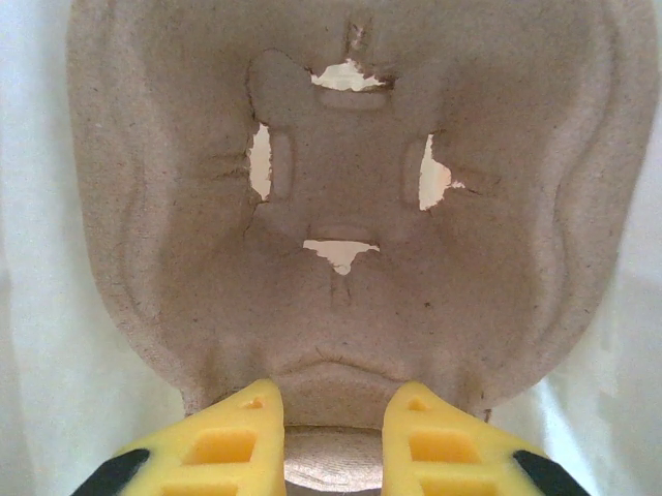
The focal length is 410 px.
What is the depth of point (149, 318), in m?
0.09
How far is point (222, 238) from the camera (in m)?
0.10
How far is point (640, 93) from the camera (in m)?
0.07
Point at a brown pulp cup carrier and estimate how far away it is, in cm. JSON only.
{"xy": [341, 175], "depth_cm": 11.7}
